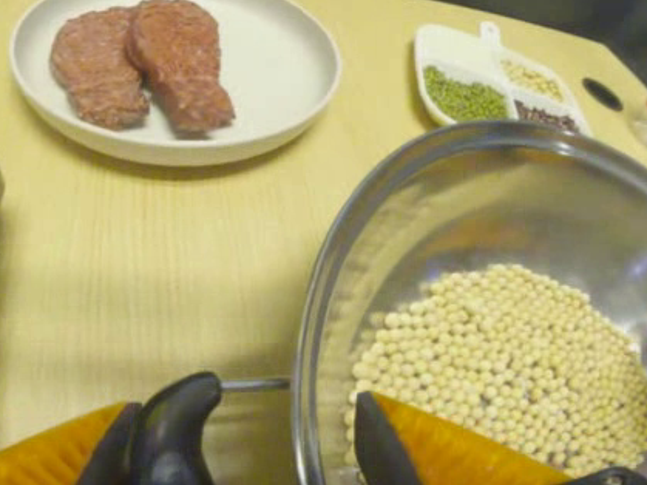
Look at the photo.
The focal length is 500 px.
Which sits closer to the camera, the point at x=394, y=252 or the point at x=545, y=224, in this frame?
The point at x=394, y=252
please estimate depth for the point at x=518, y=204
About 25.2 centimetres
How far are the point at x=572, y=145 and the point at x=545, y=224 from each other?
About 5.3 centimetres
I'd like to know which is nearer the camera: the point at x=96, y=294 or the point at x=119, y=437.
The point at x=119, y=437
Say the depth of the point at x=572, y=145.
About 23.5 centimetres
